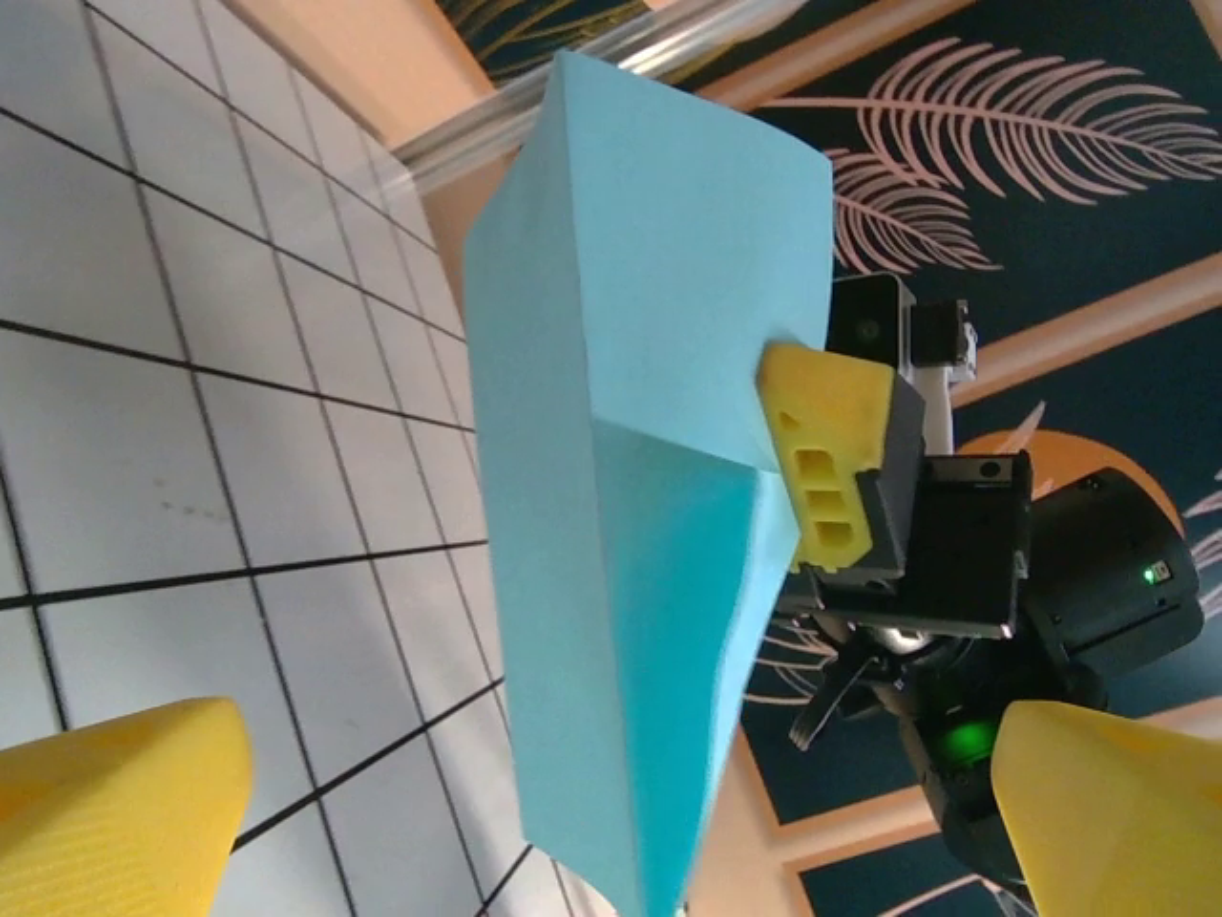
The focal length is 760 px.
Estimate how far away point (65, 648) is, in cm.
24.0
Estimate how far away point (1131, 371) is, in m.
0.660
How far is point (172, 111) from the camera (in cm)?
41.0
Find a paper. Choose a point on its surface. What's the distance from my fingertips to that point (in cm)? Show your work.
Where the fingertips would meet: at (618, 738), depth ≈ 9.4 cm
Paper: at (652, 243), depth ≈ 17.1 cm
Ahead = object depth − fingertip depth = 17.1 − 9.4 = 7.7 cm
Right of the fingertips ≈ 0.9 cm
Down from the fingertips ≈ -8.4 cm
Total distance = √(ahead² + right² + down²) = √(7.7² + 0.9² + (-8.4)²) = 11.4 cm
